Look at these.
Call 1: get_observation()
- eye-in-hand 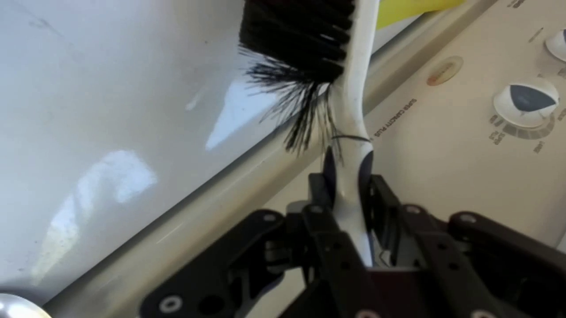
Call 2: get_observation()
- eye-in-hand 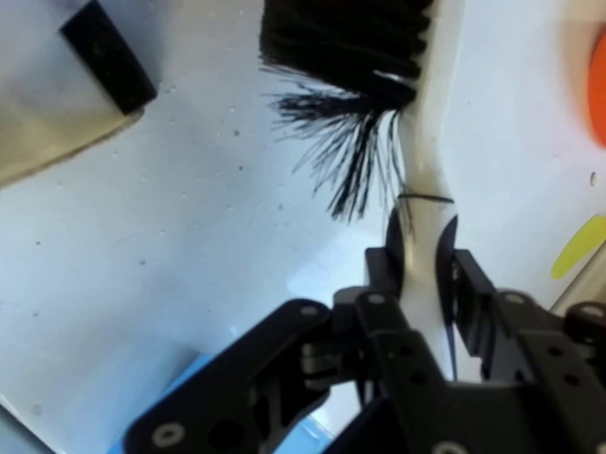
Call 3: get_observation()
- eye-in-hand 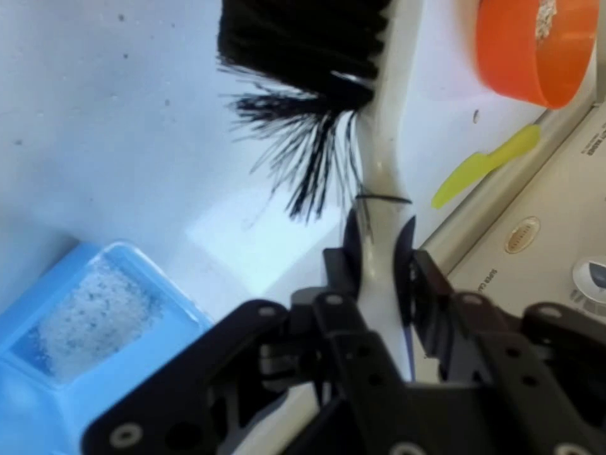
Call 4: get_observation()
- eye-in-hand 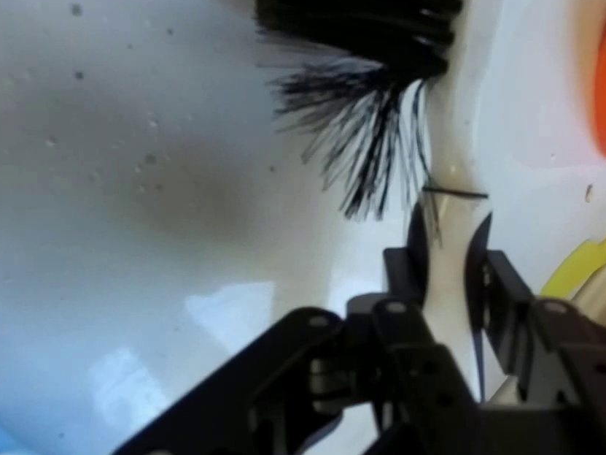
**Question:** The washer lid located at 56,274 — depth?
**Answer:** Around 134 millimeters.

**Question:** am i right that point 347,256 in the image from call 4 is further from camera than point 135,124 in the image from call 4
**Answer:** Yep.

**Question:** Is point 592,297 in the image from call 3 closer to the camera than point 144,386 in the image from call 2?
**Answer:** Nope.

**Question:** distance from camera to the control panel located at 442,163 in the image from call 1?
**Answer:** Around 232 millimeters.

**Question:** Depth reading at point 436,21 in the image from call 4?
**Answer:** Around 145 millimeters.

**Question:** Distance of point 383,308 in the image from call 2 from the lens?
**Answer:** Around 121 millimeters.

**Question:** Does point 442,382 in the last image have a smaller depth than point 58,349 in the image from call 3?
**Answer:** Yep.

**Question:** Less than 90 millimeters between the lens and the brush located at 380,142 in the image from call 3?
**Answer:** Nope.

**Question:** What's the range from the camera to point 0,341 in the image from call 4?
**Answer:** Around 130 millimeters.

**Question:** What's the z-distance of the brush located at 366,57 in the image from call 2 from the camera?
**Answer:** Around 156 millimeters.

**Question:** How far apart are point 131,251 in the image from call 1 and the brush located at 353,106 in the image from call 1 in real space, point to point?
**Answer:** Around 158 millimeters.

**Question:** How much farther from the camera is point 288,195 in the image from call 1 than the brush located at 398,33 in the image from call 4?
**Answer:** 94 millimeters.

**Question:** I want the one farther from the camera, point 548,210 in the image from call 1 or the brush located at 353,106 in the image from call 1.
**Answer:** Point 548,210 in the image from call 1.

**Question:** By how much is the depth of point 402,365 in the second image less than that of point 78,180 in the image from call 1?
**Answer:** 79 millimeters.

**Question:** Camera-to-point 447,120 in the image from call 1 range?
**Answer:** Around 252 millimeters.

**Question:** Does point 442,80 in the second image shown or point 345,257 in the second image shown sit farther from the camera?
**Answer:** Point 345,257 in the second image shown.

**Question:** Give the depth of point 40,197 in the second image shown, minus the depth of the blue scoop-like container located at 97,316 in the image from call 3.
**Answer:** -40 millimeters.

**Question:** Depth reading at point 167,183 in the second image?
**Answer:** Around 181 millimeters.

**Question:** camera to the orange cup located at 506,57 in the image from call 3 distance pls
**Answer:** Around 326 millimeters.

